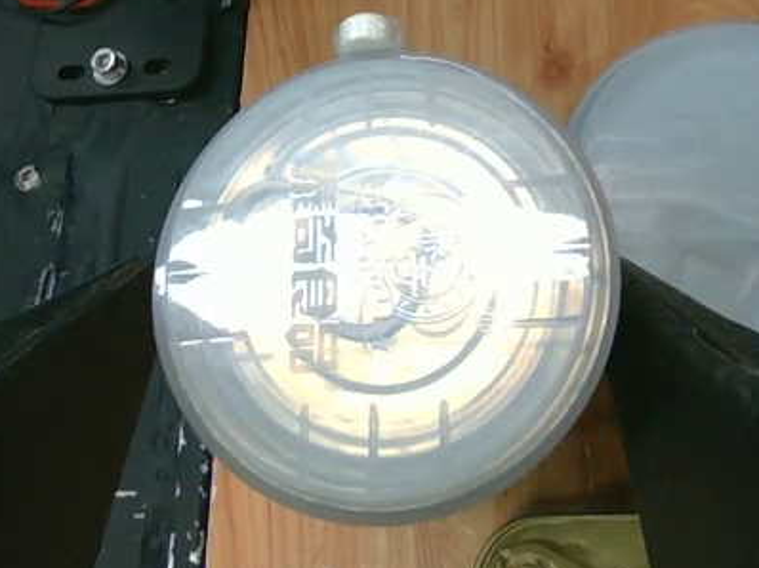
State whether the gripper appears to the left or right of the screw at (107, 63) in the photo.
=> right
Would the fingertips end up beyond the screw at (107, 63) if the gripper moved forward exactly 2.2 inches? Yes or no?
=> no
